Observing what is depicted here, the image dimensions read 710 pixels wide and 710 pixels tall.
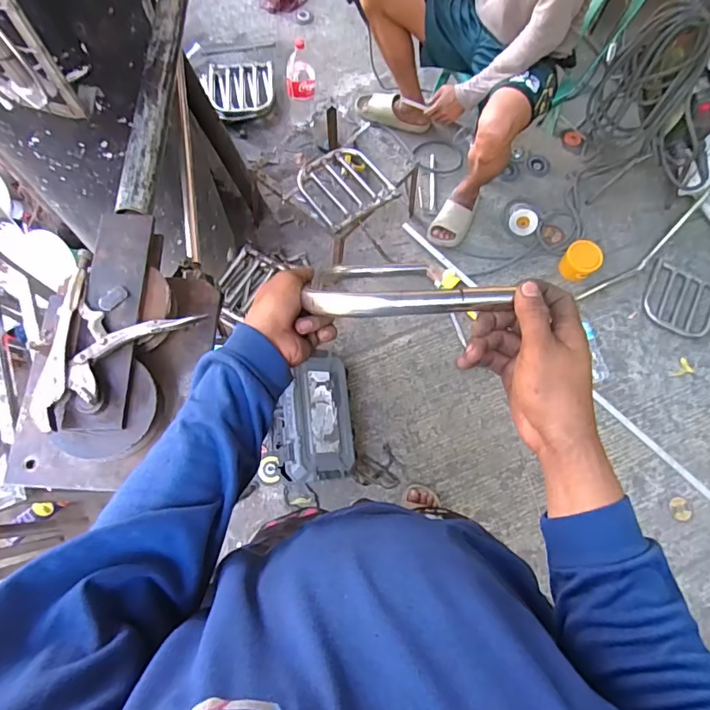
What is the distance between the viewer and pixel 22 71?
2.053 feet

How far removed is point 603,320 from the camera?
1667 mm

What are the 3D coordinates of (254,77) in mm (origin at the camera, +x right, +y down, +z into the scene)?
(-386, -1070, 1854)

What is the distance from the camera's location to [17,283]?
109.1 cm

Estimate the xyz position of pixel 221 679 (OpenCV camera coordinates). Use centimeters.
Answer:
(-5.8, 14.1, 21.0)

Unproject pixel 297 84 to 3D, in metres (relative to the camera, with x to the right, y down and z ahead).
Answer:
(-0.198, -0.937, 1.665)

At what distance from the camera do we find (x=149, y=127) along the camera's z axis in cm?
69.0

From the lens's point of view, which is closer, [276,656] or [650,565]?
[276,656]

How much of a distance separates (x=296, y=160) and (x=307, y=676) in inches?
72.65

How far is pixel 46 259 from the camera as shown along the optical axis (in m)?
1.53

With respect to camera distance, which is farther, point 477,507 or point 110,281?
point 477,507

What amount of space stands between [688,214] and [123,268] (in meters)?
1.94

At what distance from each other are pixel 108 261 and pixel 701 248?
77.19 inches

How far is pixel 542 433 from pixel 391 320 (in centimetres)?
127.3

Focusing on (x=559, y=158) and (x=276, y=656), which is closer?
(x=276, y=656)

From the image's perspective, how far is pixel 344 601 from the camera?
10.96 inches

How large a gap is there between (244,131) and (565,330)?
1787 millimetres

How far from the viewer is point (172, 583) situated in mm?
355

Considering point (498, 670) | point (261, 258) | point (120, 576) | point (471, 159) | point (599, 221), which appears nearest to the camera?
point (498, 670)

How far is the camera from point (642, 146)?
5.210 feet

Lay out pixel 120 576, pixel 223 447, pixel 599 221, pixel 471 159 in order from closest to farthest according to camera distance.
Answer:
1. pixel 120 576
2. pixel 223 447
3. pixel 471 159
4. pixel 599 221

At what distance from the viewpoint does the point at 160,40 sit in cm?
75.6

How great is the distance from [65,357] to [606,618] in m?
0.58
